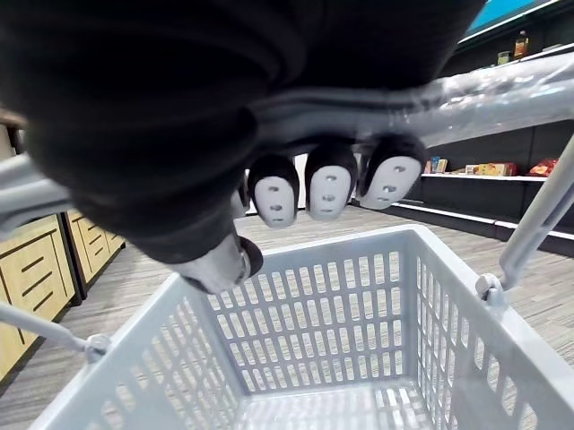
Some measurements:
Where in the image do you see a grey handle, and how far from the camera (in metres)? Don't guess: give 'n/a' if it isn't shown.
503,94, 0.066m
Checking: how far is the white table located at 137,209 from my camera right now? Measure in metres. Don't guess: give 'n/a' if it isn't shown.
n/a
